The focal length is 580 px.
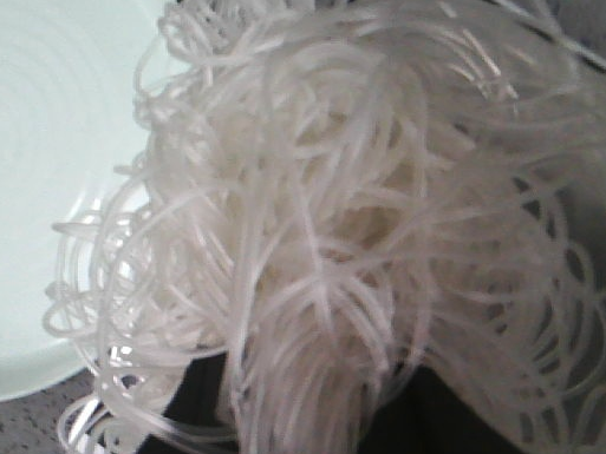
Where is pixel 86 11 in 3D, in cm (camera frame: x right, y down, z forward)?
(-7.7, -7.7, 20.8)

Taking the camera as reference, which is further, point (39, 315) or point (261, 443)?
point (39, 315)

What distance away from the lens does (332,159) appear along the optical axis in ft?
0.33

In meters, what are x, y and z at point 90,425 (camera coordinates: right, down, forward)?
(-0.073, 0.068, 0.198)

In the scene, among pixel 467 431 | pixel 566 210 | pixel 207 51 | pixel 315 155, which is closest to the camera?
pixel 467 431

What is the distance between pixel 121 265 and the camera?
13.6cm

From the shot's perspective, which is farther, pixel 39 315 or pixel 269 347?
pixel 39 315

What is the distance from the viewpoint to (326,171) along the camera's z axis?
101mm

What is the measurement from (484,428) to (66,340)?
0.17 metres

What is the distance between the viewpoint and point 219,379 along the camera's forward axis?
0.09 meters

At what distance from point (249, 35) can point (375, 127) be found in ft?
0.12

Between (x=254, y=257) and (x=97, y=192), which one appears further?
(x=97, y=192)

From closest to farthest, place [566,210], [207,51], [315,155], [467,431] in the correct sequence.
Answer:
[467,431] → [315,155] → [207,51] → [566,210]

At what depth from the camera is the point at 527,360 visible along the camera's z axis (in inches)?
7.05

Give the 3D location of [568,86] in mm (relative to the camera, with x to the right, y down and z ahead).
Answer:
(85, -45, 191)

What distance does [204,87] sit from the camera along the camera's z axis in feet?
0.38

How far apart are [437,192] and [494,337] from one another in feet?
0.10

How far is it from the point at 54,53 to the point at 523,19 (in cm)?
16.2

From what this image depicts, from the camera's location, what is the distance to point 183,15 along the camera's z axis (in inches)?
7.56

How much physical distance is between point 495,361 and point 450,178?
1.38 inches

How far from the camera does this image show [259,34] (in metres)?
0.12

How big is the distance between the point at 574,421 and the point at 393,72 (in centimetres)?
14.9

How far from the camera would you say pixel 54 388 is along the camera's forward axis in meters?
0.22
